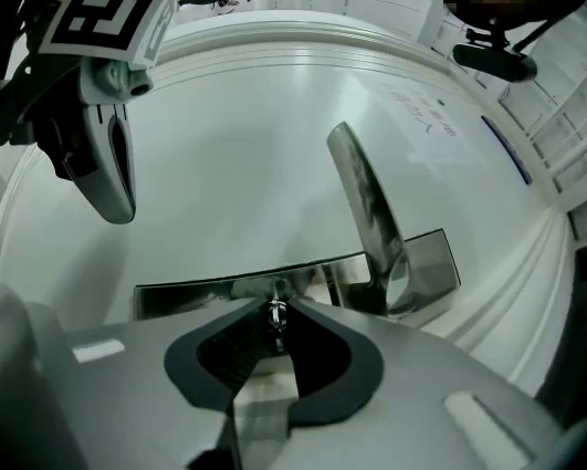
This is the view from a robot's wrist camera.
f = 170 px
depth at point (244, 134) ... 19.1 centimeters
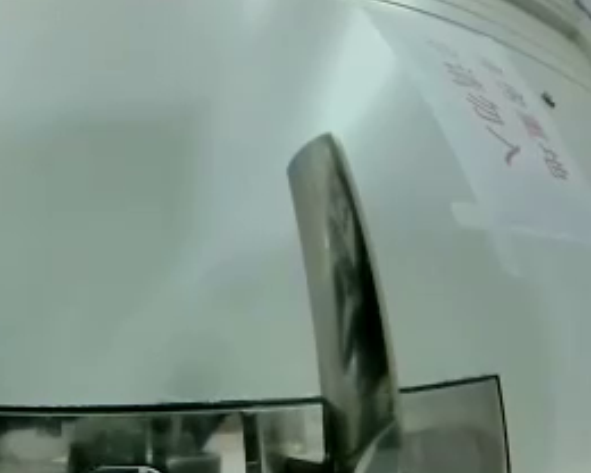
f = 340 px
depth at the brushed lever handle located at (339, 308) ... 11.3 centimeters
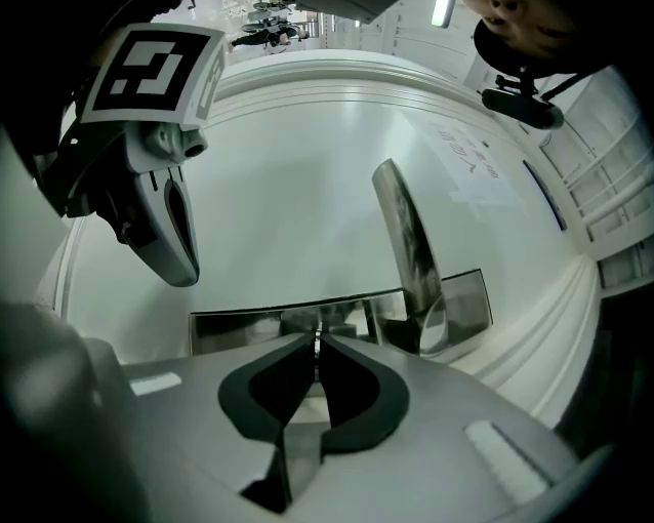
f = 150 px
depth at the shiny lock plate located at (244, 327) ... 12.9 centimeters
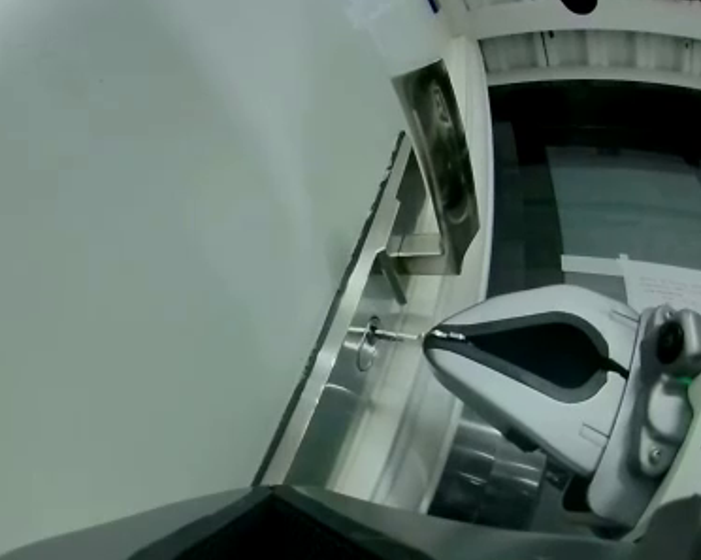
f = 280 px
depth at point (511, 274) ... 63.3 centimeters
